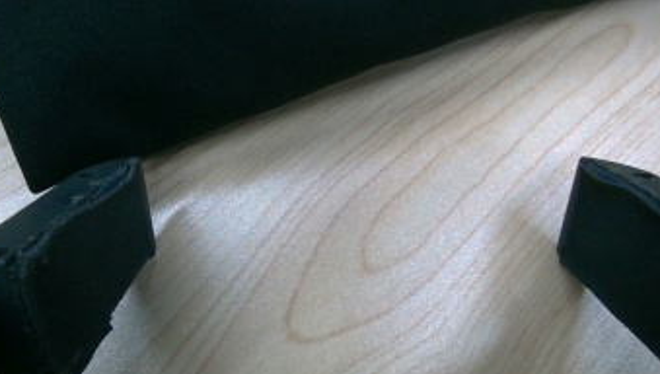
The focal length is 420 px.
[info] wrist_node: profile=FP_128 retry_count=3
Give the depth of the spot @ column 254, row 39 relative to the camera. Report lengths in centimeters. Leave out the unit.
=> 8.0
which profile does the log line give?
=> it's FP_128
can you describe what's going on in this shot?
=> two dark gripper fingers reach in from the left and right over a pale surface with a wood grain pattern. a large, plain dark shape with a straight edge covers the upper left. nothing is being held between the fingers.
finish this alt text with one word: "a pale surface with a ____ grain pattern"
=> wood
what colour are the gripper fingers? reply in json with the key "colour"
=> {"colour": "black"}
